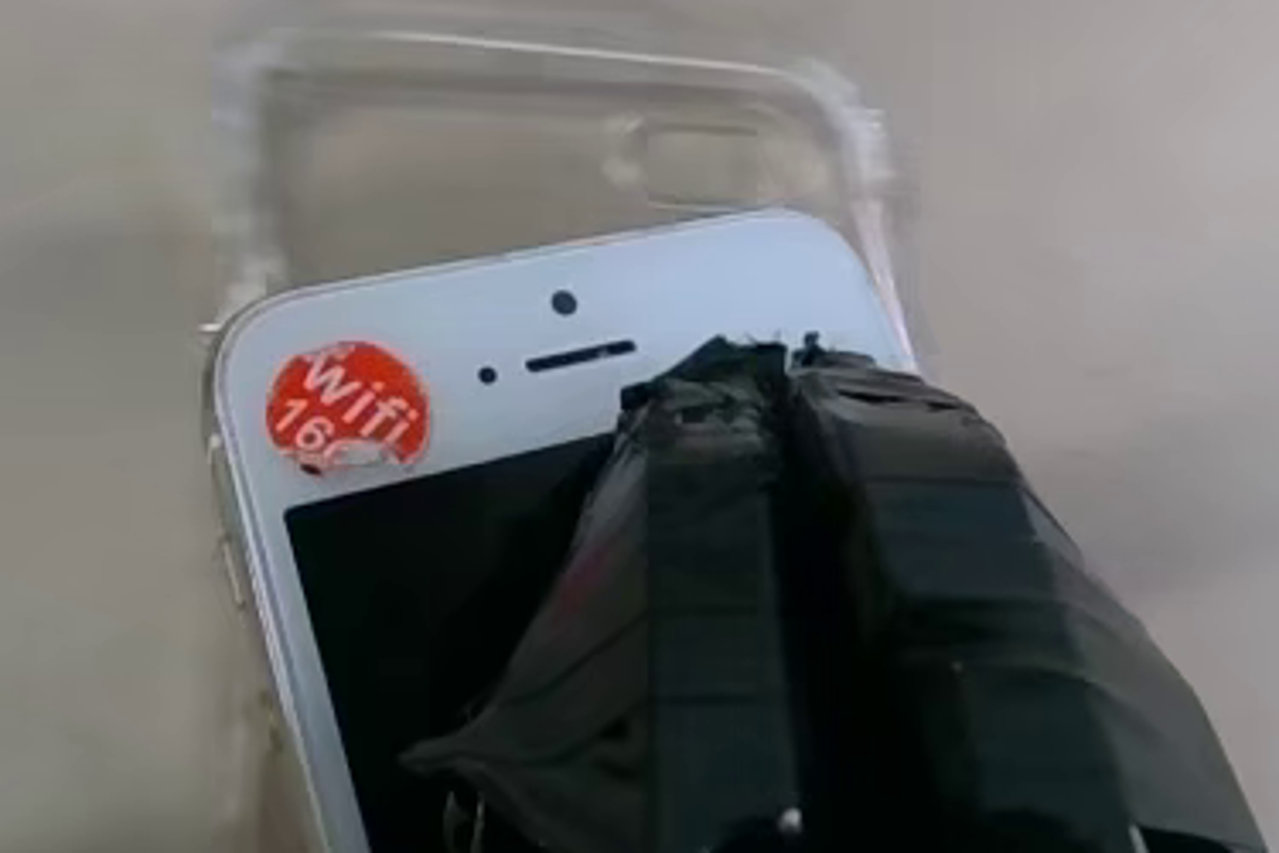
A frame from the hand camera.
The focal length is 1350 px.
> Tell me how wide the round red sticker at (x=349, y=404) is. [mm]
approx. 11 millimeters
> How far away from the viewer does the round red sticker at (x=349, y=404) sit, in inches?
approx. 3.6 inches
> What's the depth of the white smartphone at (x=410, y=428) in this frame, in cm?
approx. 9.3 centimeters
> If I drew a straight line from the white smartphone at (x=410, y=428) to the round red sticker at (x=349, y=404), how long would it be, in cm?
approx. 0.4 centimeters
